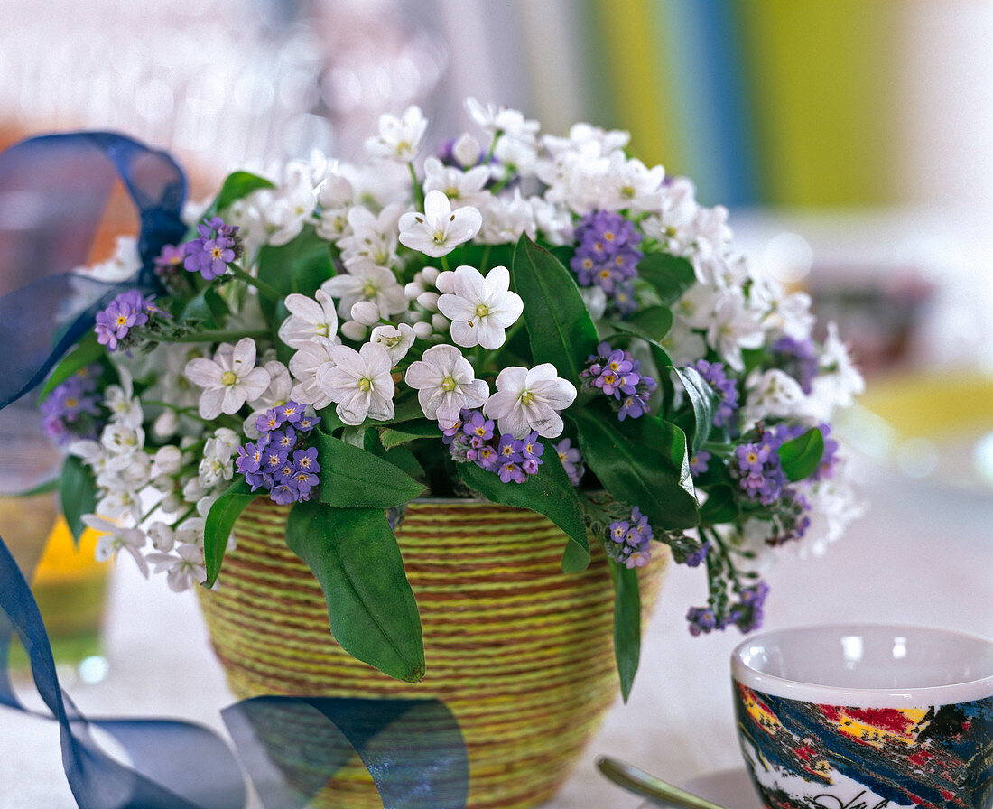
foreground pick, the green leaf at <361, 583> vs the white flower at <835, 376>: the green leaf
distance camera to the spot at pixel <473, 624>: 380 millimeters
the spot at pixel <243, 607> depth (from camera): 397 millimeters
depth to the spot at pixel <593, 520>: 364 millimeters
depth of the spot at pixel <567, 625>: 392 millimeters
